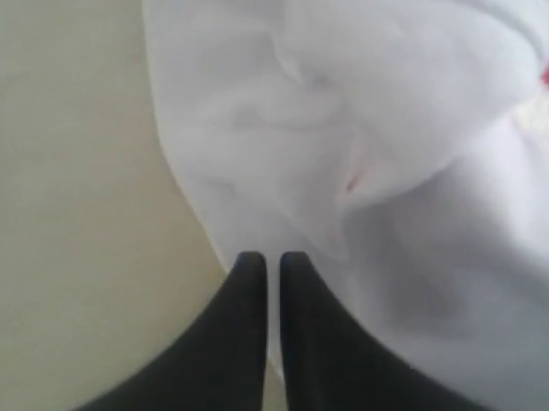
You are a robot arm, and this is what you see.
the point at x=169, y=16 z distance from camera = 12 cm.
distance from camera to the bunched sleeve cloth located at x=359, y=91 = 12 cm.
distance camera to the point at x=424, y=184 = 13 cm.
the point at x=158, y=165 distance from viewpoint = 13 cm.
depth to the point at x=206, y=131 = 13 cm.
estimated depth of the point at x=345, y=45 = 12 cm.
